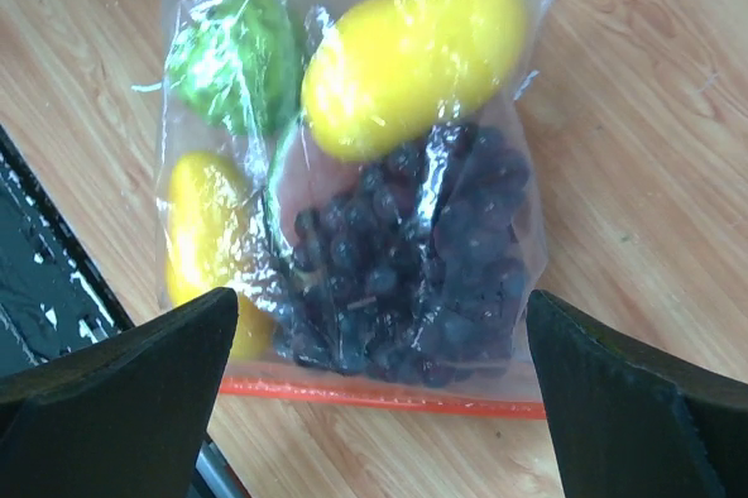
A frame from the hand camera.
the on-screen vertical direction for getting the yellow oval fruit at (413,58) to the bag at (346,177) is down
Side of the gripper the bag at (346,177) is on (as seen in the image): left
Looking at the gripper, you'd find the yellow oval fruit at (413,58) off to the right in this shot.
